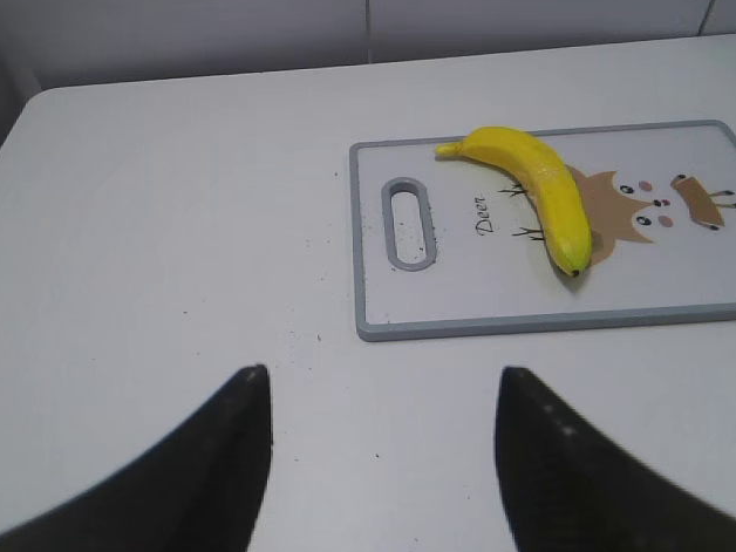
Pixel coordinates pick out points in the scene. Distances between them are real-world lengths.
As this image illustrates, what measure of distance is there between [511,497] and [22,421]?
0.382 metres

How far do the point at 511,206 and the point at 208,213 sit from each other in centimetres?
26.4

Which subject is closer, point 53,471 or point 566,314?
point 53,471

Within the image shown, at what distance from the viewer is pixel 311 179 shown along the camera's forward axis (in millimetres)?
532

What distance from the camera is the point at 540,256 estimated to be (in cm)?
45.4

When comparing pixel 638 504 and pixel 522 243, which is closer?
pixel 638 504

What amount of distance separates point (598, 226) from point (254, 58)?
1.476 feet

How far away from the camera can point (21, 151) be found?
0.577 m

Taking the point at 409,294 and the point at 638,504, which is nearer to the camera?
the point at 638,504

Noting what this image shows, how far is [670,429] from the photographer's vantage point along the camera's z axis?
1.201ft

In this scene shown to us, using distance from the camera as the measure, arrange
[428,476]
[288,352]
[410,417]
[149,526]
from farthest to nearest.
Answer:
[288,352] → [410,417] → [428,476] → [149,526]

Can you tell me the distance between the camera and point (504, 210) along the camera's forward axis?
0.489 metres

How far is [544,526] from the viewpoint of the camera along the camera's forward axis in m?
0.093

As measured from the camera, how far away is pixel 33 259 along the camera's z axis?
0.482 meters

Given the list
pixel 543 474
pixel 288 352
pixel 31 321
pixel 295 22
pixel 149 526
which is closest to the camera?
pixel 149 526

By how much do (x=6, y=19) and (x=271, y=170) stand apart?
37.1cm

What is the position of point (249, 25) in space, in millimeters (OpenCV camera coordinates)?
(-137, -290, 660)

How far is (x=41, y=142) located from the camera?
1.920ft

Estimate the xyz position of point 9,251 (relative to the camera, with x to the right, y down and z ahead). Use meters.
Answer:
(-0.301, -0.021, 0.489)

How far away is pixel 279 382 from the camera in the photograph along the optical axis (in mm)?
398

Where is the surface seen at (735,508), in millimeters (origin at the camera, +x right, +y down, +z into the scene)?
(209, 132, 334)

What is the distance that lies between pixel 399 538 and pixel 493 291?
0.187 meters

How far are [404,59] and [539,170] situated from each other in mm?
309
